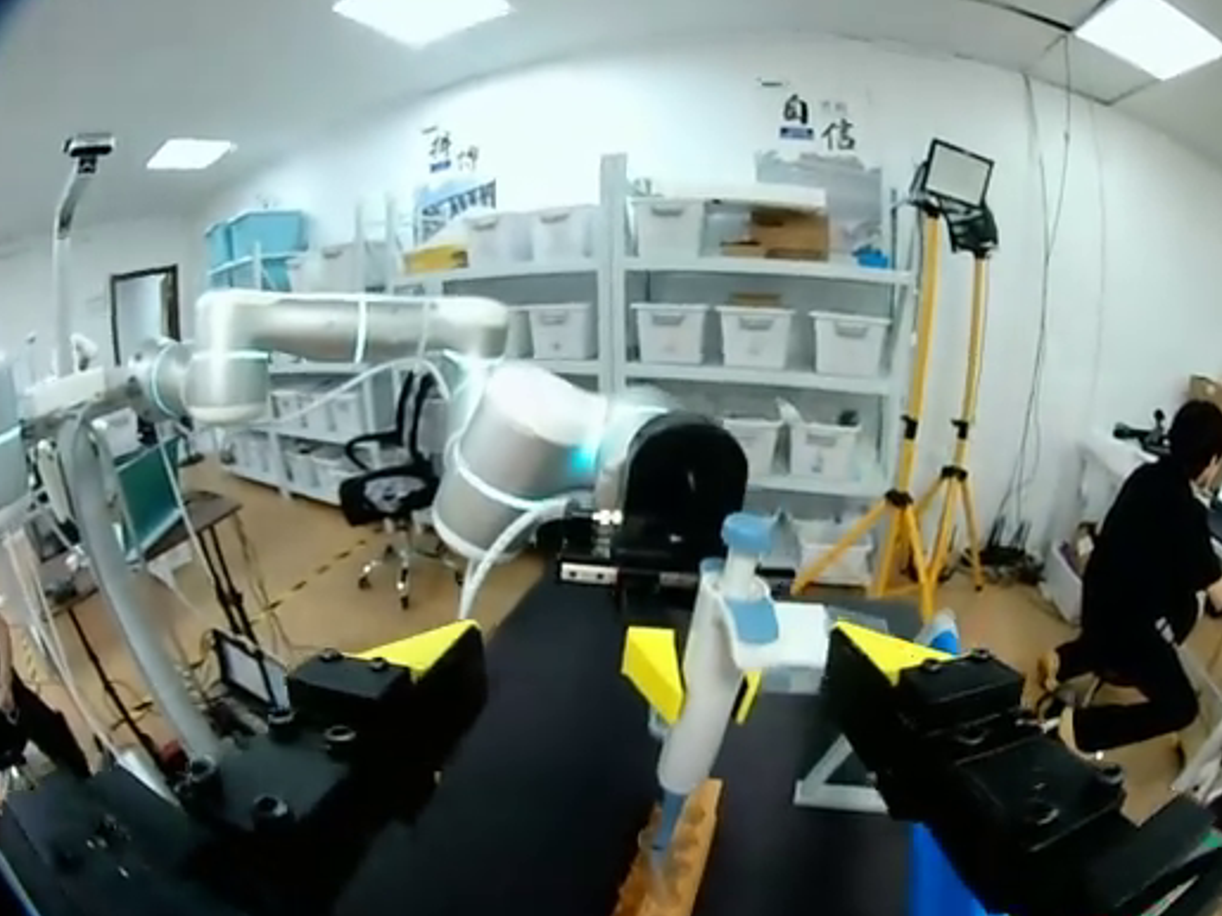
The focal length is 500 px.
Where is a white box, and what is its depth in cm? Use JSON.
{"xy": [755, 335], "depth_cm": 180.8}
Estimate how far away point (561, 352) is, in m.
2.039
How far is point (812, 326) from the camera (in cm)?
195.4
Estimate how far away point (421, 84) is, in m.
2.162
